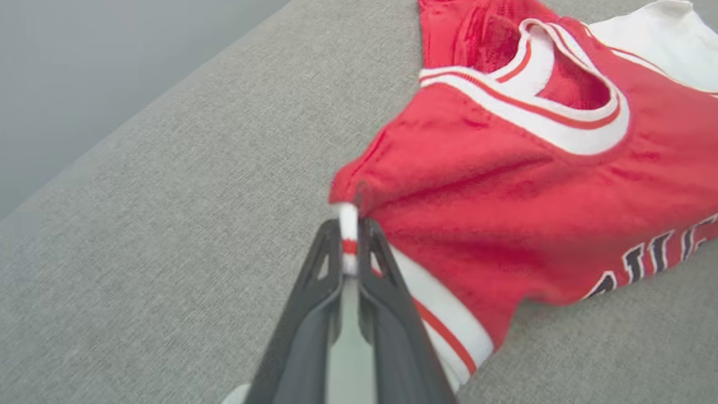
Roughly how much farther back than the surface at (639, 401) is the surface at (58, 103)?
1) 12.9 in 2) 9.1 in
2) 9.1 in
Give me the range from the camera to the surface at (35, 27).
1) 14.3 in 2) 10.0 in
1) 14.3 in
Note to self: check how much farther the surface at (160, 25) is from the camera than the surface at (432, 35).
1) 1.8 in 2) 6.1 in 3) 3.3 in
2) 6.1 in
what depth is the surface at (164, 134) at
1) 20.5 in 2) 11.2 in
2) 11.2 in
Estimate, in the real 3D scene, the distance from the surface at (432, 35) to the surface at (694, 247).
1) 9.1 in 2) 4.2 in 3) 6.2 in
1) 9.1 in
Give the 3D distance separating the surface at (639, 401) and the surface at (160, 25).
1) 23.2 in 2) 14.3 in
1) 23.2 in
